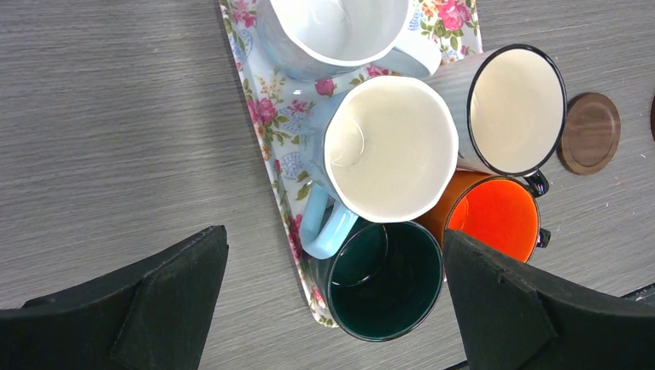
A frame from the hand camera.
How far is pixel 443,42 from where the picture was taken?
32.9cm

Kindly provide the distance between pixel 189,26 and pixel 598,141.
42.6cm

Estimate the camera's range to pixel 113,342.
7.6cm

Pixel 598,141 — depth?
39.7cm

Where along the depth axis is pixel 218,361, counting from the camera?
31.4cm

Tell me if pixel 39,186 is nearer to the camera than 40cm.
Yes

